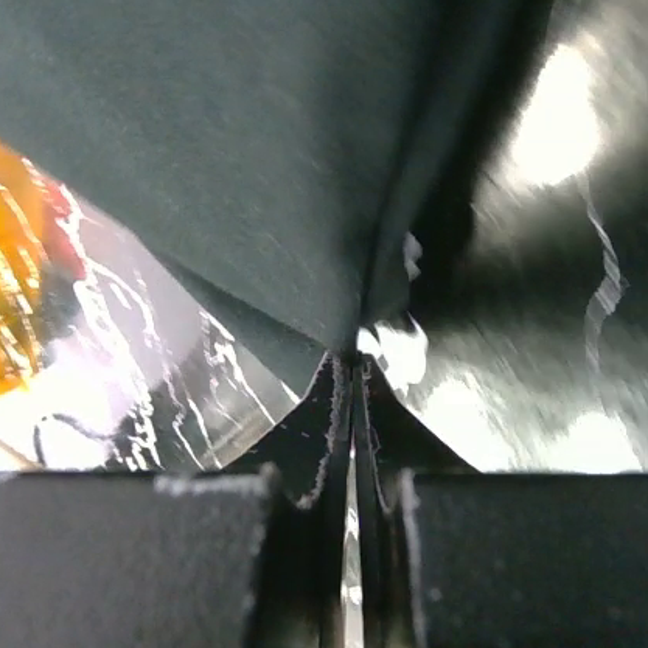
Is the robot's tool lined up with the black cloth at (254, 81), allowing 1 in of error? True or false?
false
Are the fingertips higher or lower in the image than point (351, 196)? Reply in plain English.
The fingertips are lower in the image.
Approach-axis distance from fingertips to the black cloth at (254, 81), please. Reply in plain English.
Along the tool axis, the black cloth at (254, 81) sits beyond the tool tip by 1.5 in.
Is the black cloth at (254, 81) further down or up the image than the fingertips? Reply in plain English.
In the image, the black cloth at (254, 81) appears further up.
